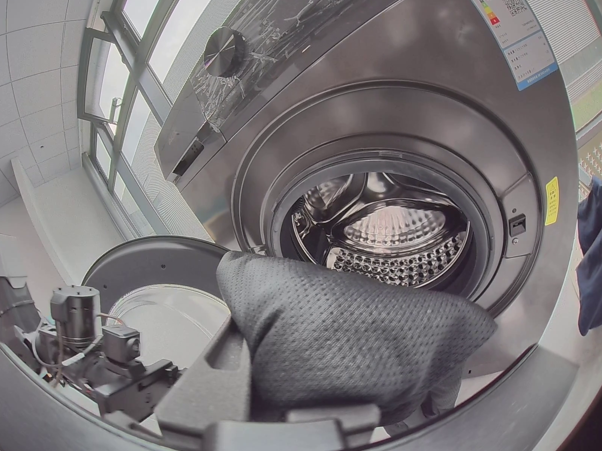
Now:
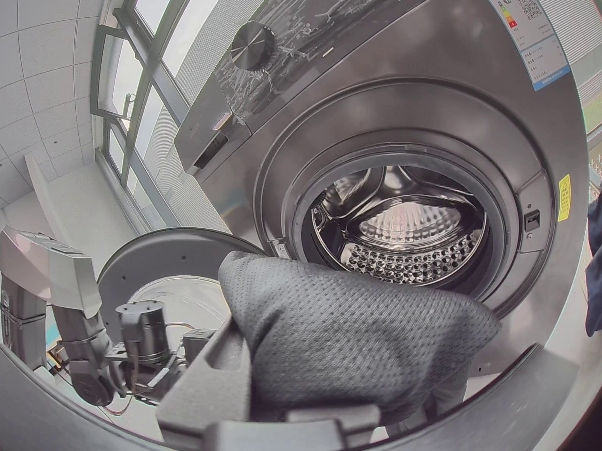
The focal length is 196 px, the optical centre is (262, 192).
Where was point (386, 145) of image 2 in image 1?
[360, 151]
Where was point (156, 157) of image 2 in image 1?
[144, 162]
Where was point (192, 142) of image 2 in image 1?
[171, 149]
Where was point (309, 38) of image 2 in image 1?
[279, 43]
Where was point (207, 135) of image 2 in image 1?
[184, 142]
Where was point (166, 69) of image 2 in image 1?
[152, 72]
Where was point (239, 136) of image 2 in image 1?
[215, 143]
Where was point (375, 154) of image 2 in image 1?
[350, 160]
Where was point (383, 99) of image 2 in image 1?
[357, 104]
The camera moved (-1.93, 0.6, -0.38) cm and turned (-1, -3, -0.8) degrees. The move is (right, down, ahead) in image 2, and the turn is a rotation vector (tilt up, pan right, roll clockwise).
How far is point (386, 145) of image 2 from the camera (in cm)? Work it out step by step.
Match in image 1: (360, 151)
Lens distortion: too large to triangulate
Estimated depth ≈ 18.3 cm
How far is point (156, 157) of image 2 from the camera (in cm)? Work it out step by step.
Match in image 1: (144, 162)
Lens distortion: too large to triangulate
Estimated depth ≈ 221.2 cm
